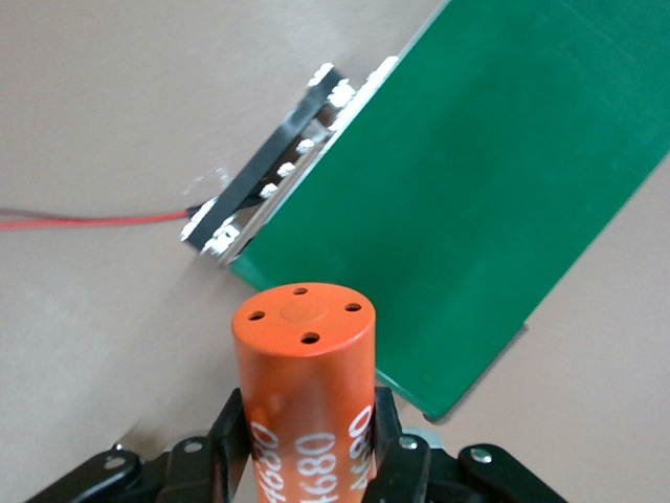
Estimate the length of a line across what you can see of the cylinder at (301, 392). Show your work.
Real span ≈ 4.1 cm
Edges: (242, 392), (373, 392)
Span in the image = 373 - 242 = 131 px
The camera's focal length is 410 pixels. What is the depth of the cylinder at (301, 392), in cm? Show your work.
Depth = focal length * real span / span in the image = 410 * 4.1 / 131 = 12.8 cm
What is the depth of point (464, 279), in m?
0.221
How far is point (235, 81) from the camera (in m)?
0.249
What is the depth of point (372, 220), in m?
0.208
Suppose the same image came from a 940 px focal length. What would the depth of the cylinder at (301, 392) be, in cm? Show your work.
Depth = focal length * real span / span in the image = 940 * 4.1 / 131 = 29.4 cm
